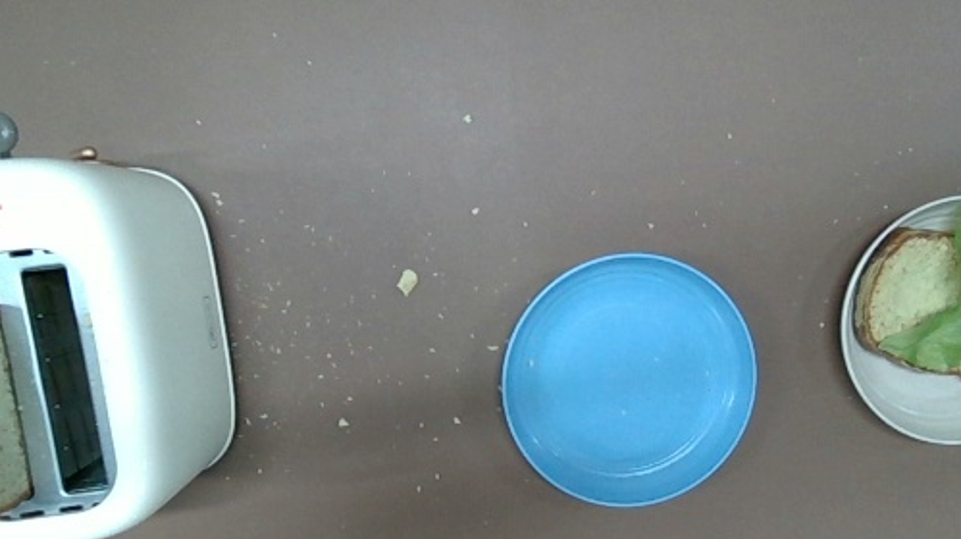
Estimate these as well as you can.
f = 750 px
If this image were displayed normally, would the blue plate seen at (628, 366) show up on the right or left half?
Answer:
right
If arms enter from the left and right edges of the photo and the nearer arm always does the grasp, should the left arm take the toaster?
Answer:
yes
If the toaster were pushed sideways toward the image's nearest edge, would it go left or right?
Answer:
left
